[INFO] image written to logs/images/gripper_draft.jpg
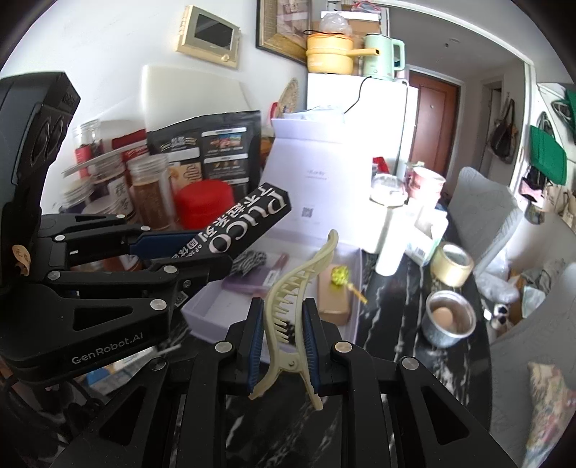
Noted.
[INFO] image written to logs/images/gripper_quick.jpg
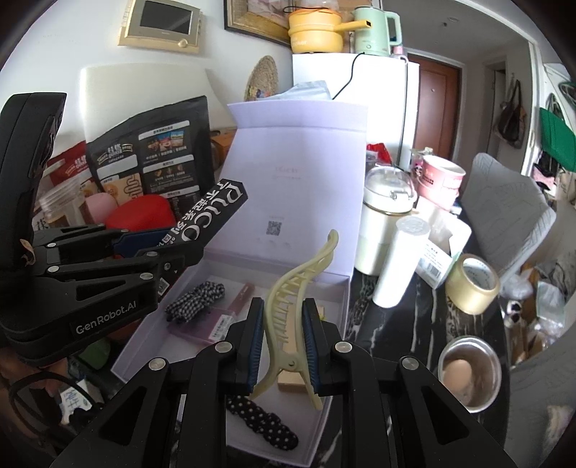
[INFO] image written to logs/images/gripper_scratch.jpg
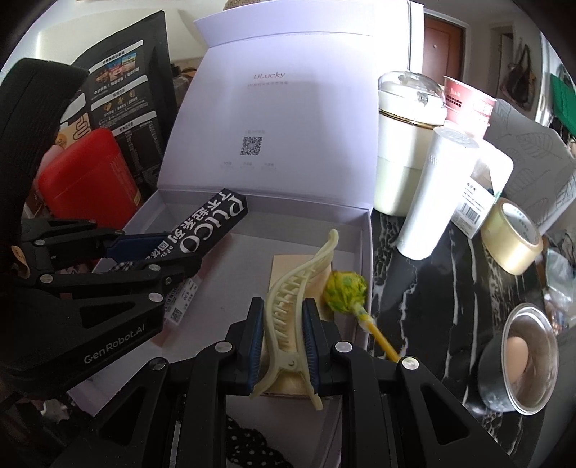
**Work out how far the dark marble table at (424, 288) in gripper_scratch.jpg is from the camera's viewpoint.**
17.8cm.

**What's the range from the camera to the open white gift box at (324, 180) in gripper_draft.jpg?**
Somewhere near 41.8cm.

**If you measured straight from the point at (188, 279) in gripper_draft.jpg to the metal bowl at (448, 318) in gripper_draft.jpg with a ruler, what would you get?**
Estimated: 36.4cm.

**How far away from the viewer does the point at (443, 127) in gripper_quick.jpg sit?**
240.0cm, roughly.

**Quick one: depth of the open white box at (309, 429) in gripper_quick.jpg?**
About 16.9cm from the camera.

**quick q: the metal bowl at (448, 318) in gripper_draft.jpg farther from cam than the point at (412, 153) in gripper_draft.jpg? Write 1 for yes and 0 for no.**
0

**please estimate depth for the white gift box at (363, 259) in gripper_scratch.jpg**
Maybe 15.2cm.

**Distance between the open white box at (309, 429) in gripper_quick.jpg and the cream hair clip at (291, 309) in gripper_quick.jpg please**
About 16.5cm, straight-line.

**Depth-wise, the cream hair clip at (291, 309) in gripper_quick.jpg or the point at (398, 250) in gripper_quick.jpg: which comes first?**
The cream hair clip at (291, 309) in gripper_quick.jpg sits closer.

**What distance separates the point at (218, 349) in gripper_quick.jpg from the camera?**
I'd say 7.5cm.

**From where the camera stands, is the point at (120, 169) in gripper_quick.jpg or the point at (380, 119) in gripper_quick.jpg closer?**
That would be the point at (120, 169) in gripper_quick.jpg.

